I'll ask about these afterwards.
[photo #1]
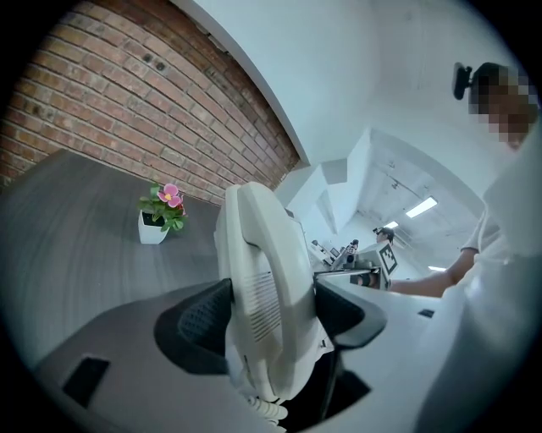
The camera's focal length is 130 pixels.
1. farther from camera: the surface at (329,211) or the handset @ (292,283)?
the surface at (329,211)
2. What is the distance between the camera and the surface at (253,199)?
92 millimeters
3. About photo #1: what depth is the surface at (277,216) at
93 millimeters
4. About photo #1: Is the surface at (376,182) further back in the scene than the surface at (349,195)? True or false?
true
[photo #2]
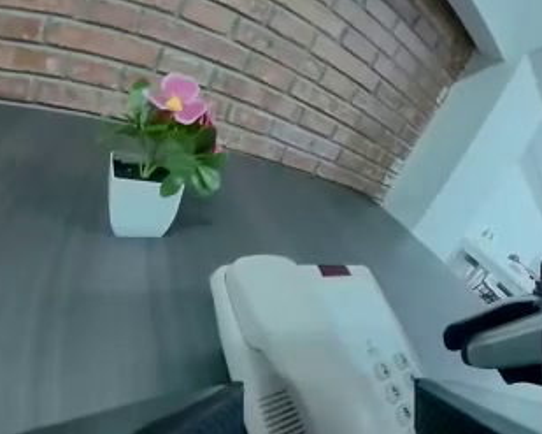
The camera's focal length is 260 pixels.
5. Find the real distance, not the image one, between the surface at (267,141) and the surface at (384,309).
583 millimeters
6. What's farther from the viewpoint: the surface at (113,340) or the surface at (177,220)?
the surface at (177,220)
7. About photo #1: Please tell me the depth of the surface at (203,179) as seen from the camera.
649 millimeters
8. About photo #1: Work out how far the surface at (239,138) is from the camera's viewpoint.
633 millimeters
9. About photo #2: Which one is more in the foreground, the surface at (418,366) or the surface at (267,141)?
the surface at (418,366)
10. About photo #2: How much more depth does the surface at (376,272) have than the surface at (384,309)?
201 millimeters
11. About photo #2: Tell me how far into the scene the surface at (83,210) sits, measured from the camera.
278 millimeters
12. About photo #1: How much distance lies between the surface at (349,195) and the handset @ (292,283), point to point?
2949 millimeters
